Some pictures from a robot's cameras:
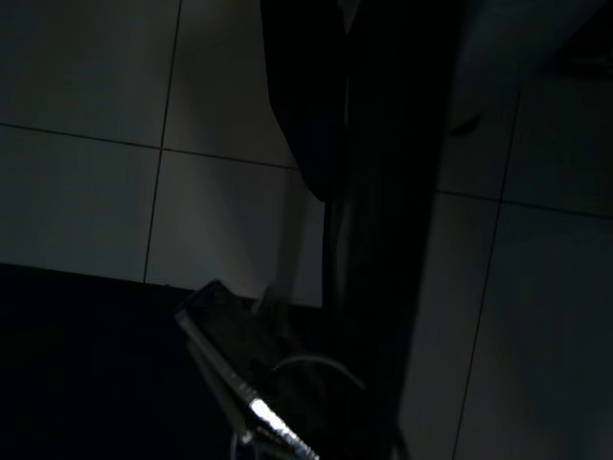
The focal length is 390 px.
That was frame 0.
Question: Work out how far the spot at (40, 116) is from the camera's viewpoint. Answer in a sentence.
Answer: The spot at (40, 116) sits about 67.0 centimeters away.

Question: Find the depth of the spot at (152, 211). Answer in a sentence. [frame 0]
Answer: I'd estimate 64.4 centimeters.

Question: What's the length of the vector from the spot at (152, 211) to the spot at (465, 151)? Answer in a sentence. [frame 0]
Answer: It's about 53.9 centimeters.

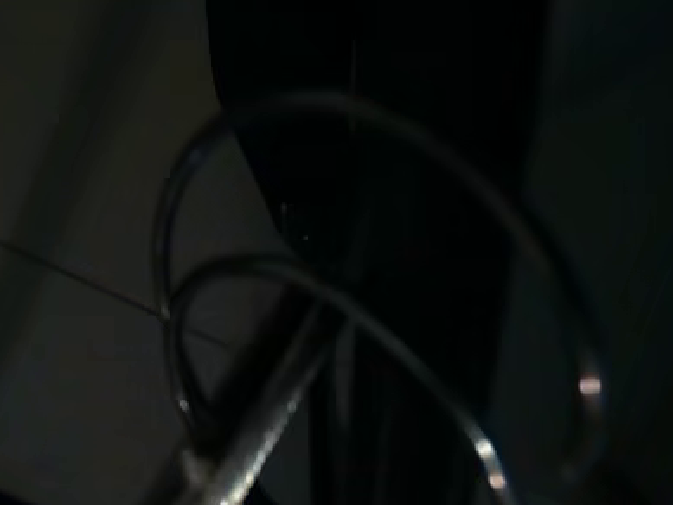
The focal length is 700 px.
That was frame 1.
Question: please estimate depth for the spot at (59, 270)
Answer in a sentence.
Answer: I'd estimate 66.9 centimeters.

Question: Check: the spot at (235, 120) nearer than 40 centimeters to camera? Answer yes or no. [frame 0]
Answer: no

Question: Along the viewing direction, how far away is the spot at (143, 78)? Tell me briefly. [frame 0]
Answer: Around 67.7 centimeters.

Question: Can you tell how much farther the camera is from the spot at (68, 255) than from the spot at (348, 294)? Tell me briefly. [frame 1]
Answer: By about 55.6 centimeters.

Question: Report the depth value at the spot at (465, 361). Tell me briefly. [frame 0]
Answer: Depth: 65.4 centimeters.

